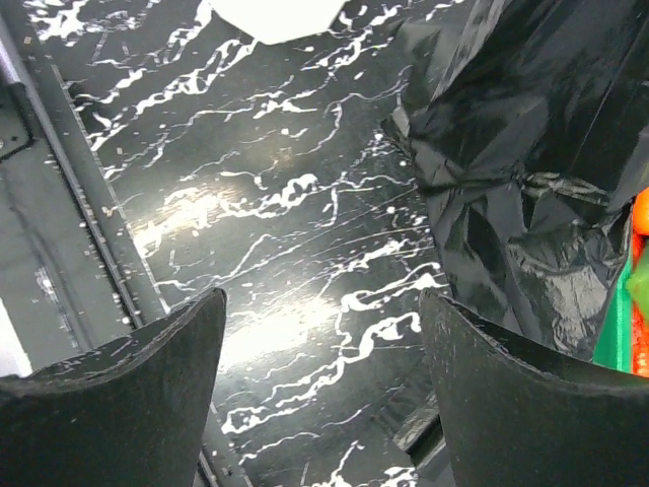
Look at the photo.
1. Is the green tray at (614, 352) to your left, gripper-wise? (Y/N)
N
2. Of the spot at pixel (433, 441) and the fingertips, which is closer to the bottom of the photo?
The spot at pixel (433, 441)
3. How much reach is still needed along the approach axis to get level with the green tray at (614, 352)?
Around 6.5 cm
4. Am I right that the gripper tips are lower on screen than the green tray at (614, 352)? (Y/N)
N
